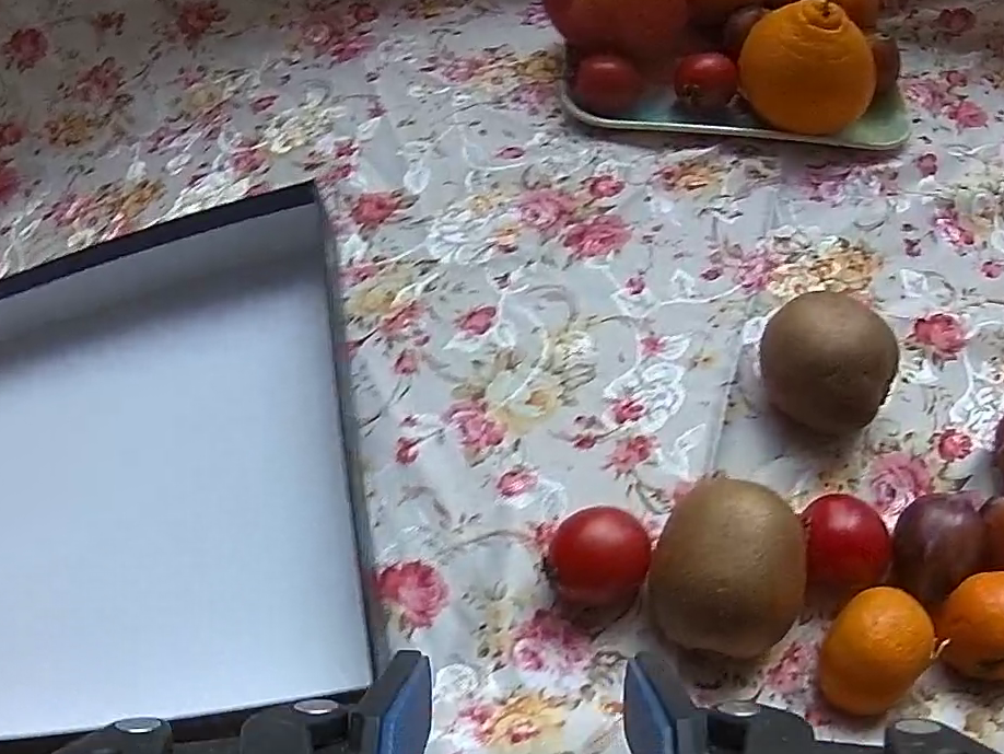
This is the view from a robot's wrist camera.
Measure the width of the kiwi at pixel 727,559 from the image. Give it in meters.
0.050 m
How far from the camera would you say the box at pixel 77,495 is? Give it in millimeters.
311 mm, roughly.
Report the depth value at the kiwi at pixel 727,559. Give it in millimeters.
Depth: 248 mm.
